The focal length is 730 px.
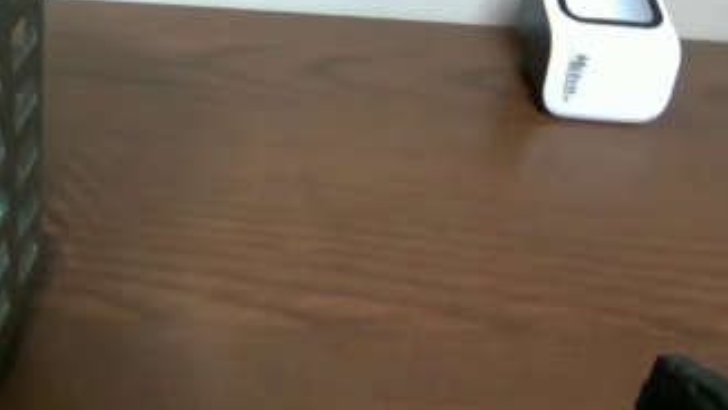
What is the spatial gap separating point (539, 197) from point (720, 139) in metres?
0.173

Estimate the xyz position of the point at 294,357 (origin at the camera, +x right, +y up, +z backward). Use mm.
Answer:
(-30, -64, -310)

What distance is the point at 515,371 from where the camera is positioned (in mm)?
325

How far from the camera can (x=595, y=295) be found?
14.61 inches

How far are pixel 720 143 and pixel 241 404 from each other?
38.6 centimetres

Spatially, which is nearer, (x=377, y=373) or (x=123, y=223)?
(x=377, y=373)

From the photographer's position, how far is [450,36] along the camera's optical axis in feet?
1.957

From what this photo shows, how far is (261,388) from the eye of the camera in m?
0.295

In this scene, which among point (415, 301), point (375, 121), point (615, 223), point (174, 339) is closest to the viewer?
point (174, 339)

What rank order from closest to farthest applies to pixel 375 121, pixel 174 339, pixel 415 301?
pixel 174 339 → pixel 415 301 → pixel 375 121

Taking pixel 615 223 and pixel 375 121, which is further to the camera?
pixel 375 121

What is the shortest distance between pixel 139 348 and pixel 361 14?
0.382 metres

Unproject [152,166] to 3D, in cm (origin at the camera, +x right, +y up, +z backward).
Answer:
(-12.1, 2.2, -40.1)

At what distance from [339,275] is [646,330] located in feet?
0.474

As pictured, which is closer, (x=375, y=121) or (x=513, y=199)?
(x=513, y=199)

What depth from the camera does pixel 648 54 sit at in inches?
18.93

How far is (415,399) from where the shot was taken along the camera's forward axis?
303 mm

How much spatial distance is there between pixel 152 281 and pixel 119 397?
2.52 inches

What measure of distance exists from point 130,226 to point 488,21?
1.256 feet

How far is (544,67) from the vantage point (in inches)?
19.43

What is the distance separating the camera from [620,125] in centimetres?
51.5

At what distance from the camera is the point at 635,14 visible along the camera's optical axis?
0.504 meters

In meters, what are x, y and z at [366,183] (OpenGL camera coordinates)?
(0.000, 0.013, -0.417)
